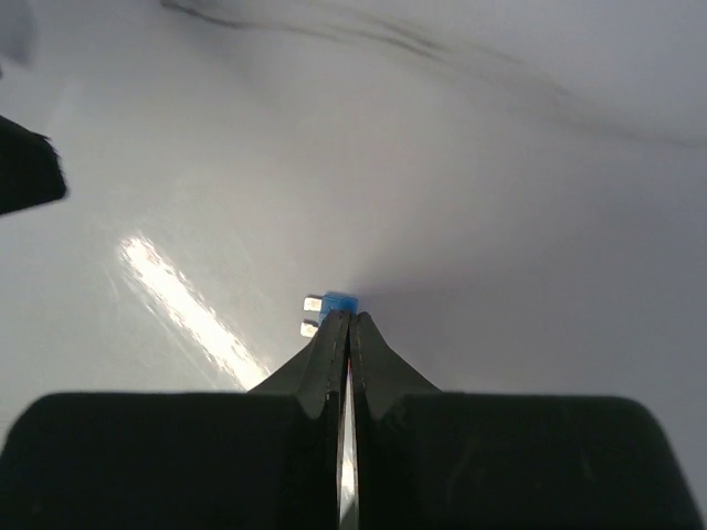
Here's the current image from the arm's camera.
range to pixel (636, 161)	14 centimeters
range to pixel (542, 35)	13 centimeters
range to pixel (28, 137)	8 centimeters
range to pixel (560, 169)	14 centimeters
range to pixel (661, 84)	13 centimeters
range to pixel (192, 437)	3 centimeters
